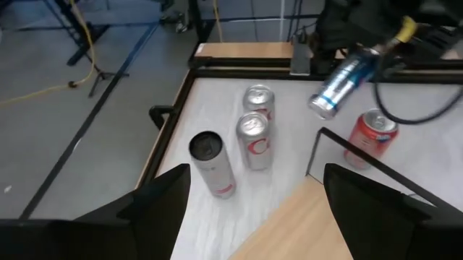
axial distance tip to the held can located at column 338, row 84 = 28.5 cm
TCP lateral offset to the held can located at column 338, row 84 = right: 15.9 cm
